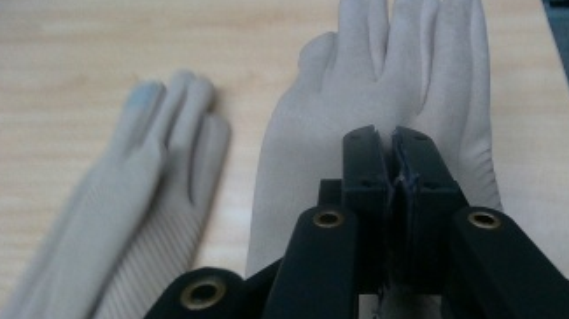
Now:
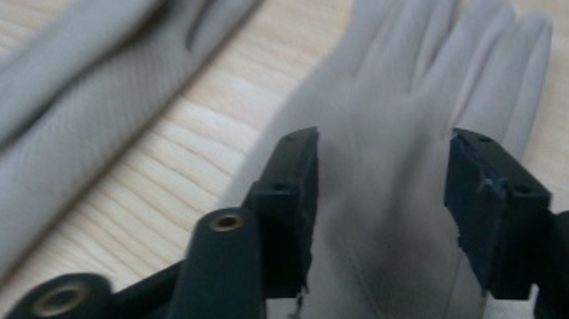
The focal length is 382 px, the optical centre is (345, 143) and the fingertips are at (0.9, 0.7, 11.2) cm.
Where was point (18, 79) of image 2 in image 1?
[54, 291]
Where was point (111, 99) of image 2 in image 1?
[149, 271]
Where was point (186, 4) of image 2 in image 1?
[176, 167]
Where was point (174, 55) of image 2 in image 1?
[183, 213]
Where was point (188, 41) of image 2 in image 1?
[189, 196]
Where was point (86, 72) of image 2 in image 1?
[121, 258]
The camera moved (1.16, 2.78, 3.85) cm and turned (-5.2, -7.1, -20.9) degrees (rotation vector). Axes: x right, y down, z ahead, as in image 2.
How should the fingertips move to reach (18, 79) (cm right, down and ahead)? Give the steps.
In image 1: (54, 291)
Lens distortion: small
With the camera's turn undone = (54, 291) rotated by (5.2, 7.1, 20.9) degrees = (103, 150)
Parallax in x = 103 - 18 = 85 px
Pixels from centre = 103 - 345 = -242 px
Depth = (focal length * move right - pixels from centre * move ahead) / parallax = (382 * 1.16 - (-242) * 3.85) / 85 = (443.12 - (-931.7)) / 85 = 1374.82 / 85 = 16.2 cm
Right of the camera ~ -14.1 cm
Down from the camera ~ -2.7 cm
From the fingertips = (right, down, depth) - fingertips = (-14.1, -2.7, 16.2) - (0.9, 0.7, 11.2) = (-15.0, -3.4, 5.0) cm
Would the fingertips close on that exact spot? no
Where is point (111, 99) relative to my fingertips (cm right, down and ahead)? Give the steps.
In image 1: (149, 271)
Lens distortion: small
With the camera's turn undone = (149, 271) rotated by (5.2, 7.1, 20.9) degrees = (184, 164)
Parallax in x = 184 - 111 = 73 px
Pixels from centre = 184 - 345 = -161 px
Depth = (focal length * move right - pixels from centre * move ahead) / parallax = (382 * 1.16 - (-161) * 3.85) / 73 = (443.12 - (-619.85)) / 73 = 1062.97 / 73 = 14.6 cm
Right of the camera = (x - centre x) * depth / focal length = (111 - 345) * 14.6 / 382 = -8.9 cm
Down from the camera = (y - centre y) * depth / focal length = (99 - 143) * 14.6 / 382 = -1.7 cm
From the fingertips = (right, down, depth) - fingertips = (-8.9, -1.7, 14.6) - (0.9, 0.7, 11.2) = (-9.8, -2.4, 3.4) cm
Would the fingertips close on that exact spot? no
